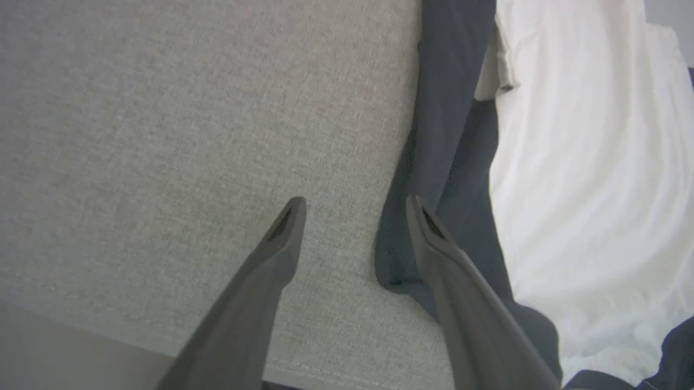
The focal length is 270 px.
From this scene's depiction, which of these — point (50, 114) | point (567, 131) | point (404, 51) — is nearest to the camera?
point (50, 114)

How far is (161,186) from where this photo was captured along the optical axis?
13.7 cm

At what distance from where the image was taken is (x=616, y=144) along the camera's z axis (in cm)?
21.7

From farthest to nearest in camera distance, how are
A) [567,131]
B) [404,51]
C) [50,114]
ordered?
[567,131], [404,51], [50,114]

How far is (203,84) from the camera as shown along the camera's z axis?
0.482ft

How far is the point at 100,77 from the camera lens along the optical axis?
0.444 feet

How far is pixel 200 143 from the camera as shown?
0.143 meters

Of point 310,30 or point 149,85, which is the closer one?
point 149,85

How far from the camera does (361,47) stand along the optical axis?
172 mm

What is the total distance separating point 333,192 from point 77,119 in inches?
5.39

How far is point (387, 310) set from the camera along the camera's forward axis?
157mm

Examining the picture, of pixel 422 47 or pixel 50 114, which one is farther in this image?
pixel 422 47

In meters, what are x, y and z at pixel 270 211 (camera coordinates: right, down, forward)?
(-0.041, 0.014, 0.147)

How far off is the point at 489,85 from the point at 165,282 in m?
0.236

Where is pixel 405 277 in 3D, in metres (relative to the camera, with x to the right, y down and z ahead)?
(0.036, 0.055, 0.158)

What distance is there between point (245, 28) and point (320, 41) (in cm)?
4.5

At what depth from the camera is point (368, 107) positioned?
167 millimetres

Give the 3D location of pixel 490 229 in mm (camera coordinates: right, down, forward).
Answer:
(96, 29, 175)

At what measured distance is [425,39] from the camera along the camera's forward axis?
0.182 meters

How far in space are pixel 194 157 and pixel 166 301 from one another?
74 mm

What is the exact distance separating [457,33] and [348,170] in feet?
0.419

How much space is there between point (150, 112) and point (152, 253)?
0.241 ft

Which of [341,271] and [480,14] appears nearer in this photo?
[341,271]
